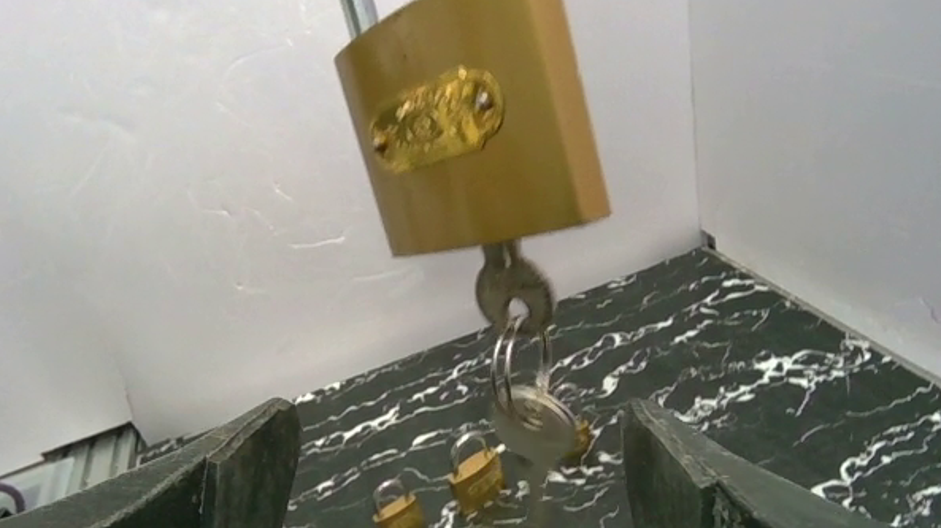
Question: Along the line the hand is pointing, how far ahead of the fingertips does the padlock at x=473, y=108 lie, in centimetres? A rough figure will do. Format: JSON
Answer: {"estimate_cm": 2}

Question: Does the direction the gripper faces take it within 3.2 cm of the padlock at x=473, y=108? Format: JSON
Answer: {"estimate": false}

